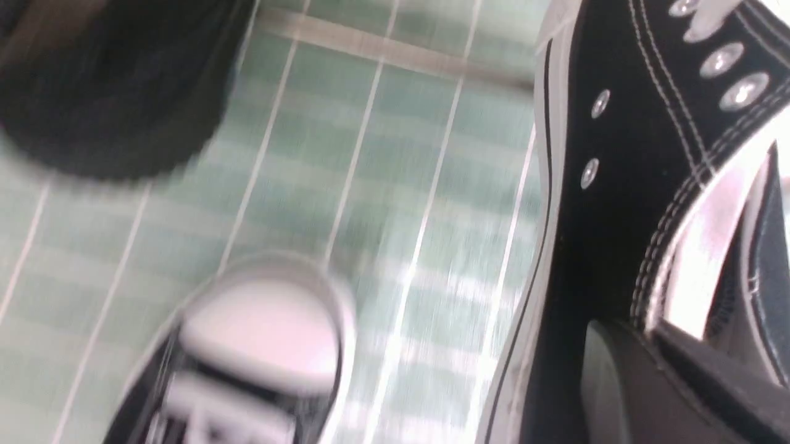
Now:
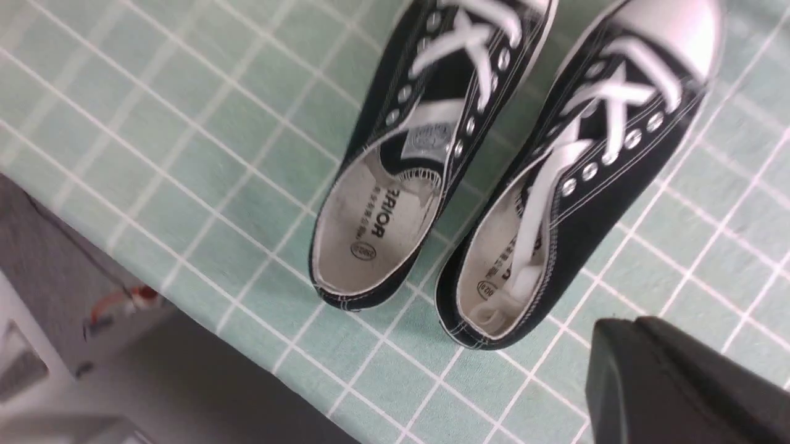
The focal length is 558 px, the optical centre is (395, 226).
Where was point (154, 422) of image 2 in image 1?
out of view
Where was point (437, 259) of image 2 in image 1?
out of view
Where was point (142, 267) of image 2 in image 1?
out of view
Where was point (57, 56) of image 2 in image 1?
out of view
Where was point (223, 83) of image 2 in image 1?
out of view
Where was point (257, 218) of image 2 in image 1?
out of view
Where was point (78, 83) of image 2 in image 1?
out of view
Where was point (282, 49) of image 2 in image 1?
out of view
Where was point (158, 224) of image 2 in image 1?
out of view
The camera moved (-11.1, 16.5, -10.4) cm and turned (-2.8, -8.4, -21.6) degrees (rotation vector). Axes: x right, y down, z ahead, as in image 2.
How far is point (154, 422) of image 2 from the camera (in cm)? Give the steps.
Same point in image 1: out of view, so can't triangulate
Depth ≈ 58.9 cm
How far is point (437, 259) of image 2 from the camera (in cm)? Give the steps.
Same point in image 1: out of view, so can't triangulate
Depth ≈ 38.8 cm
